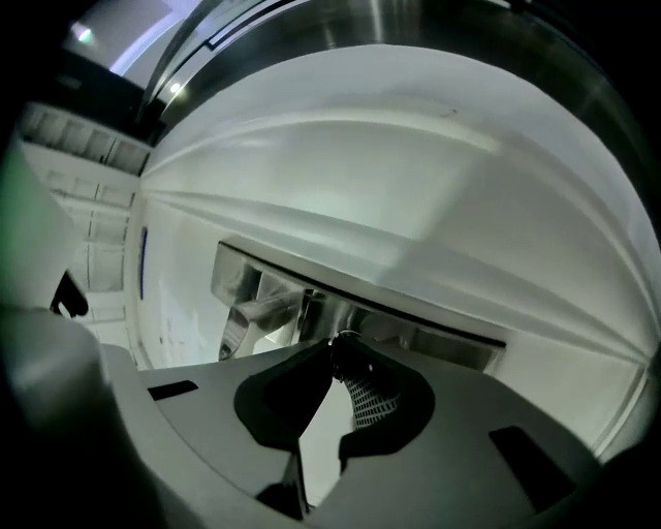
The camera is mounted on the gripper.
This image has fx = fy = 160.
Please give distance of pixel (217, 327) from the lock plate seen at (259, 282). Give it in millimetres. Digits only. 121
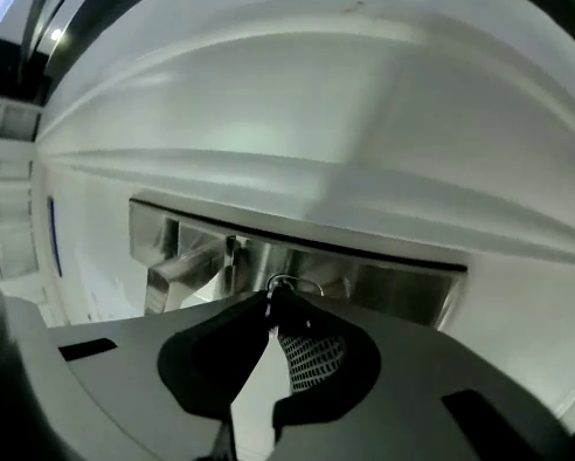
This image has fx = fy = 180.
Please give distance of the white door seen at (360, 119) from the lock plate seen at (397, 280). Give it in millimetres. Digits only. 105
